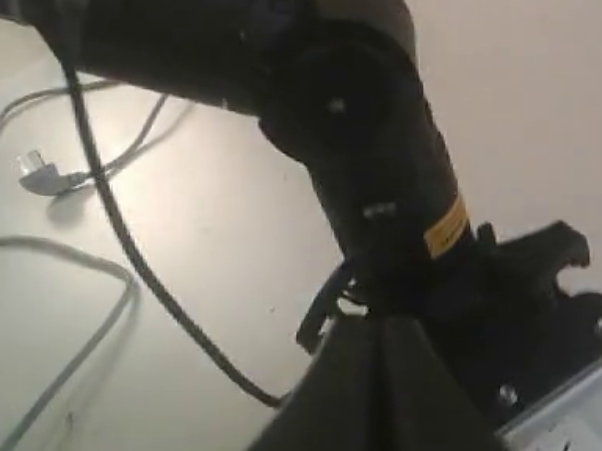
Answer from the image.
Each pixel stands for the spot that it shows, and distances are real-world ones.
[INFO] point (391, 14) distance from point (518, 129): 12.4 inches
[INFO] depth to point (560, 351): 12.2 inches
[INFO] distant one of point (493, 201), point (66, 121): point (66, 121)
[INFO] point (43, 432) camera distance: 21.6 inches
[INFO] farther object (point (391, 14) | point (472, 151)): point (472, 151)
